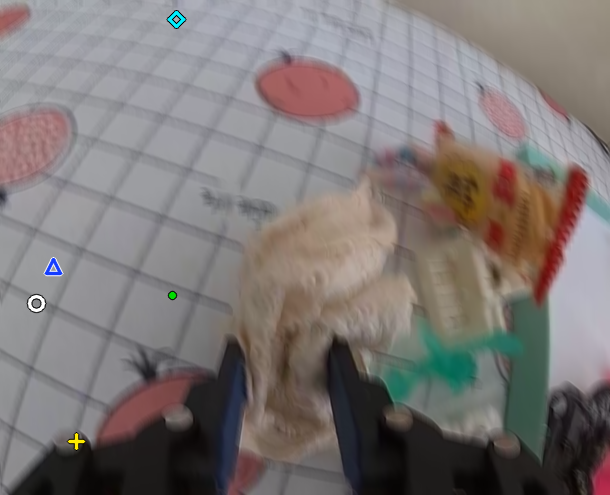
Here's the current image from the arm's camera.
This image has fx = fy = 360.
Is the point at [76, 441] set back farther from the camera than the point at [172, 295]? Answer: No
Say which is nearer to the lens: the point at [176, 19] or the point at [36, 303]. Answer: The point at [36, 303]
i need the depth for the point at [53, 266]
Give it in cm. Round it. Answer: ~13 cm
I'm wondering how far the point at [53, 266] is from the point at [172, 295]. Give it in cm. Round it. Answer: ~6 cm
